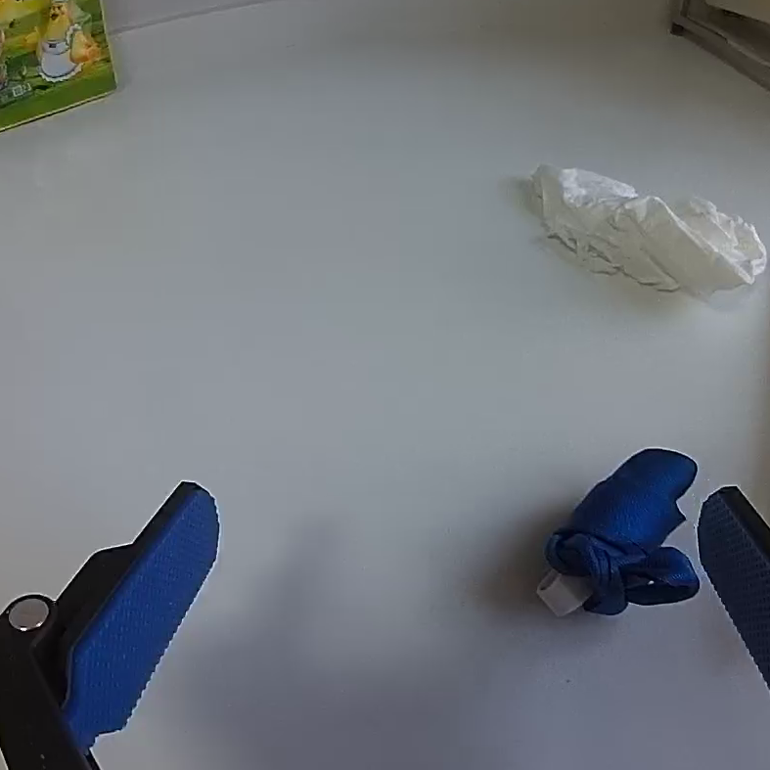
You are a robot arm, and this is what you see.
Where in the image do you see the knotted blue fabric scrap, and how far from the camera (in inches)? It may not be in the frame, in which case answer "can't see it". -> (621, 538), 5.3 in
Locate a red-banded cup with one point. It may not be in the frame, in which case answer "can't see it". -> can't see it
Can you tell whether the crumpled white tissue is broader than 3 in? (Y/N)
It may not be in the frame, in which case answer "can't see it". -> N
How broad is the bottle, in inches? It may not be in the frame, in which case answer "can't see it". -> can't see it
